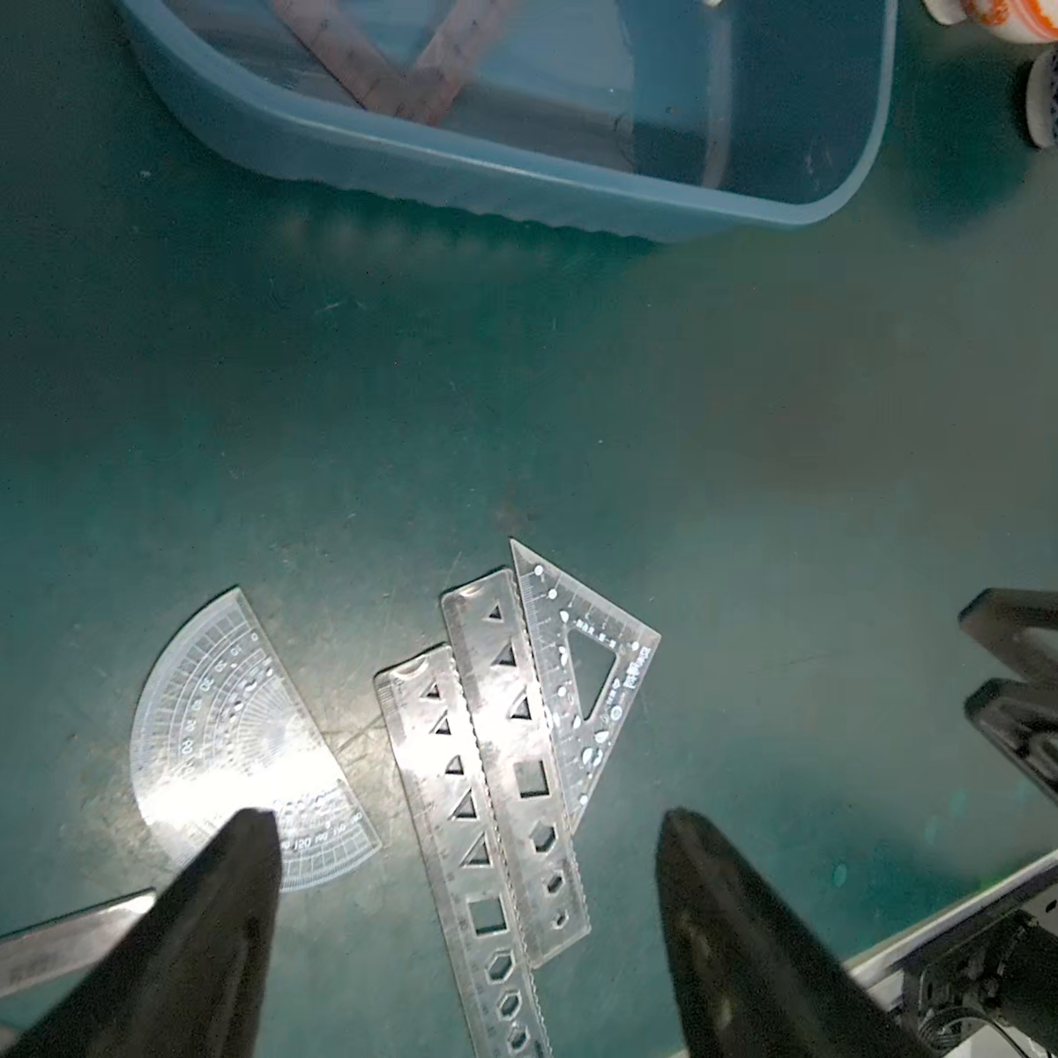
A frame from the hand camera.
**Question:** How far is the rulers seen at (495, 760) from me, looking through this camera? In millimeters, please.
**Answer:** 233 millimeters.

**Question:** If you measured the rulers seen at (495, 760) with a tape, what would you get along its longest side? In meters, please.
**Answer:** 0.161 meters.

